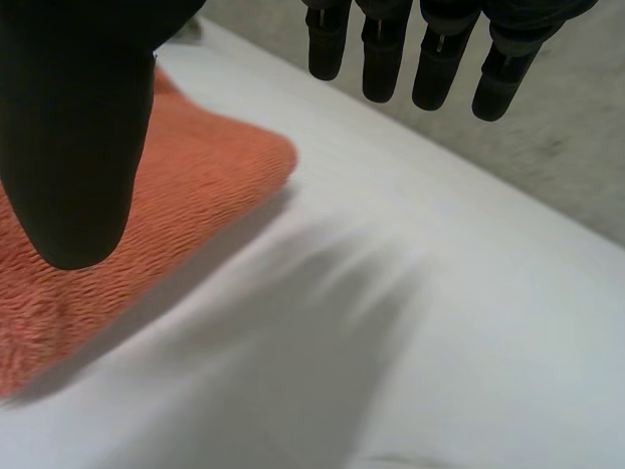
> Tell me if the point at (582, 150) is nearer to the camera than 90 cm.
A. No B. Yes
B
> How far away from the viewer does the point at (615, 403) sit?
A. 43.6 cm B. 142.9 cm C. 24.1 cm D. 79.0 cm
C
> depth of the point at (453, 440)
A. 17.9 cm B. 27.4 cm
A
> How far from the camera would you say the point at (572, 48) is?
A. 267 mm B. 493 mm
B
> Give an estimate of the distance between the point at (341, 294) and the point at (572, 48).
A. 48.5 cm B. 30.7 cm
A
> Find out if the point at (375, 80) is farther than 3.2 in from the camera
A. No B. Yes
B
